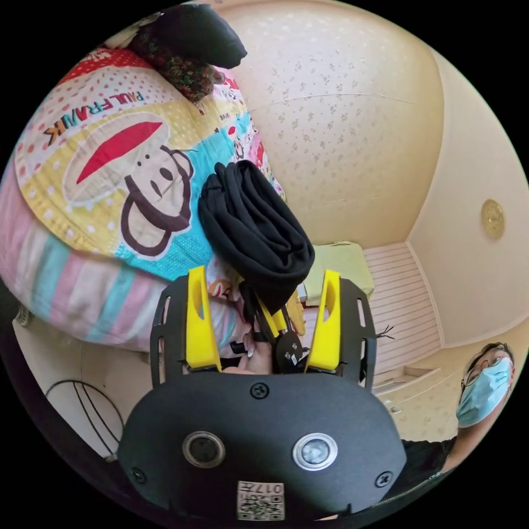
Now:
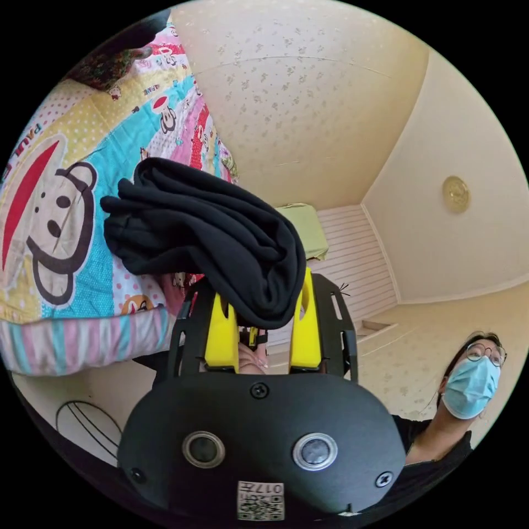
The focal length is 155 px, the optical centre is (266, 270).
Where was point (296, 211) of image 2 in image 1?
[342, 249]
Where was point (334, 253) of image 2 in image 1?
[380, 294]
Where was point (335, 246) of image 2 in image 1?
[381, 286]
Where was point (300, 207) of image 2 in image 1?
[346, 245]
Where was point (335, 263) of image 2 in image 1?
[380, 304]
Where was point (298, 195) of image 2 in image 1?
[345, 233]
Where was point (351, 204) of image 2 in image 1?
[397, 243]
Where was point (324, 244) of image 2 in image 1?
[370, 284]
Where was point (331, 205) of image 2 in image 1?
[377, 244]
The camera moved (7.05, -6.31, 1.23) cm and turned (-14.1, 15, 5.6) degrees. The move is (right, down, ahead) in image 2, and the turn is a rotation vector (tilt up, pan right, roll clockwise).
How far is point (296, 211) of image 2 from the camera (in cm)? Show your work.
In image 1: (342, 249)
Lens distortion: too large to triangulate
Depth ≈ 272.2 cm
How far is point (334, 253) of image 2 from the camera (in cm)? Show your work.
In image 1: (380, 294)
Lens distortion: too large to triangulate
Depth ≈ 289.9 cm
